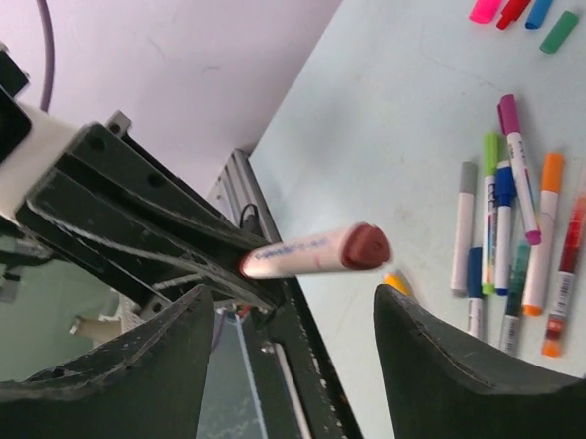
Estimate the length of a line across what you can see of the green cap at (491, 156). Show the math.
Real span ~ 3.7 cm
Opposite edges: (491, 132), (491, 174)
Apparent span = 174 - 132 = 42 px
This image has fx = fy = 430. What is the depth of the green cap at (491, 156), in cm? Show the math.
Depth = focal length * real span / apparent span = 430 * 3.7 / 42 = 37.9 cm
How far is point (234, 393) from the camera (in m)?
0.609
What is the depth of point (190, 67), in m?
0.742
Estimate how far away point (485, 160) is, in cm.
36.5
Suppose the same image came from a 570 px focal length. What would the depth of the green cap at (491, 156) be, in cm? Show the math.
Depth = focal length * real span / apparent span = 570 * 3.7 / 42 = 50.2 cm
